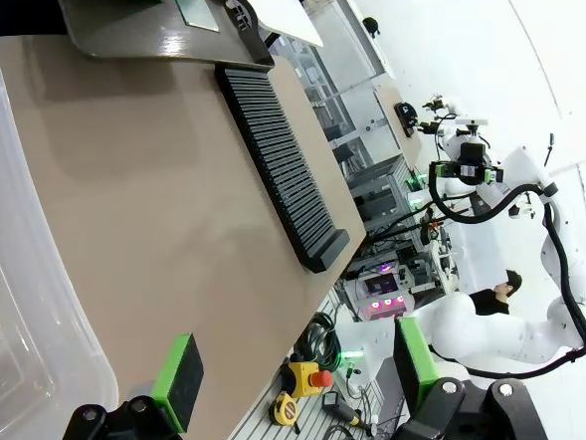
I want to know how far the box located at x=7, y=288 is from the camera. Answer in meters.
About 0.258 meters.
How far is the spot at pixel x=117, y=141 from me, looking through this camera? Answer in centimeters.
It's roughly 43.0 centimeters from the lens.
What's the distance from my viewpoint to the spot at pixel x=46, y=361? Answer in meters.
The spot at pixel x=46, y=361 sits about 0.265 meters away.
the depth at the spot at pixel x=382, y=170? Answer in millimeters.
Roughly 2760 millimeters from the viewpoint.
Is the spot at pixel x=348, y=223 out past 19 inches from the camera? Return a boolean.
true
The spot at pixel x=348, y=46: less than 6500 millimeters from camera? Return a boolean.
true
